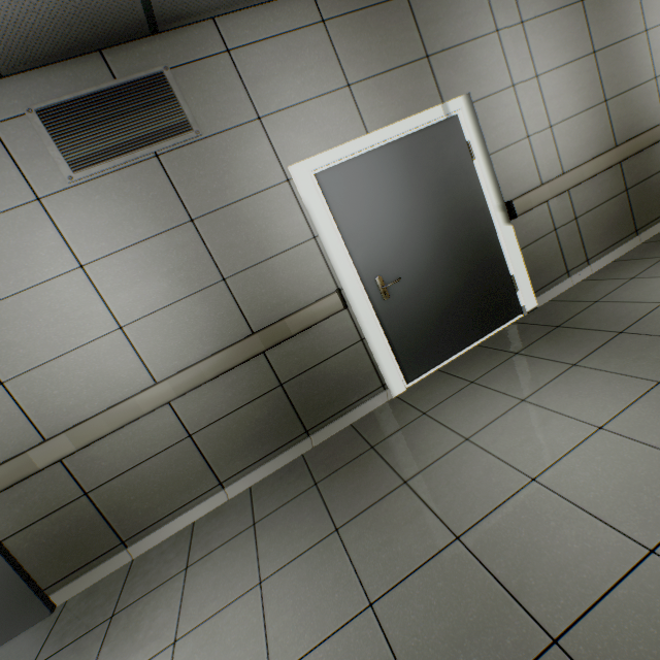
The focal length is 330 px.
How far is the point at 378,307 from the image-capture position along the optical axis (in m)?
2.98

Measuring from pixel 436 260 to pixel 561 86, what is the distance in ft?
7.41

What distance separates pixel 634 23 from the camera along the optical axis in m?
3.52

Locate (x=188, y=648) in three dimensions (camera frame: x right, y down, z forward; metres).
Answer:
(-0.72, 1.62, 1.68)

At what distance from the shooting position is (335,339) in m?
2.90

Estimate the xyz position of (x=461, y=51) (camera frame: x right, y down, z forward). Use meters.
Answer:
(1.19, -2.52, 2.98)

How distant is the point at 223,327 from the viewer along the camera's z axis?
2.62 m

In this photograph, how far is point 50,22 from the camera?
1.88 metres

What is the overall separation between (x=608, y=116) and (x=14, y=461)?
20.4 ft

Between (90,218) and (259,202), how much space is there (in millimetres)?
1175

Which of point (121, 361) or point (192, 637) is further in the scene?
point (121, 361)

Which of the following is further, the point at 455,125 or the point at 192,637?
the point at 455,125

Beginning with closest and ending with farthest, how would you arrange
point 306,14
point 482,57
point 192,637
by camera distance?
point 192,637
point 306,14
point 482,57

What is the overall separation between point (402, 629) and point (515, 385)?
1.76 meters

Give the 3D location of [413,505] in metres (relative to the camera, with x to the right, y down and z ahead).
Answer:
(0.47, 1.00, 1.88)

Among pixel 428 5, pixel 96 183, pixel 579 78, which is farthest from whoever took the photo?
pixel 579 78

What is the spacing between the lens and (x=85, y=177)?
89.0 inches

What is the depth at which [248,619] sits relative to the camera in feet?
5.52

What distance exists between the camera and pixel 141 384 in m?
2.49

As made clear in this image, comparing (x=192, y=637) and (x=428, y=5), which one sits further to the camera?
(x=428, y=5)

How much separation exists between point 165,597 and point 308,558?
1.01 metres

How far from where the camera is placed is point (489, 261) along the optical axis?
327 centimetres

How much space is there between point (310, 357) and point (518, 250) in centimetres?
237
